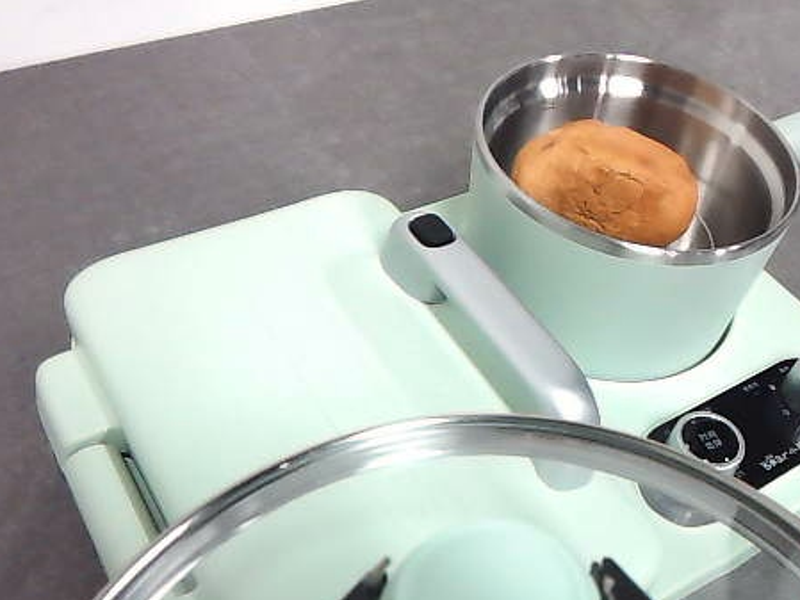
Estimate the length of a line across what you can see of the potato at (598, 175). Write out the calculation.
Actual size ≈ 9.1 cm
Opposite edges: (519, 149), (698, 209)
Apparent size = √((698 − 519)² + (209 − 149)²) = 189 px
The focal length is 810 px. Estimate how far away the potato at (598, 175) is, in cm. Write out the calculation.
Distance = focal length × actual size / apparent size = 810 × 9.1 / 189 = 39.0 cm
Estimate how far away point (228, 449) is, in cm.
31.4
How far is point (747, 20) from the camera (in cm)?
79.0
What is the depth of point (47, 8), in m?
0.58
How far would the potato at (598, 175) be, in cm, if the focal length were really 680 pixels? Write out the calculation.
Distance = focal length × actual size / apparent size = 680 × 9.1 / 189 = 32.7 cm
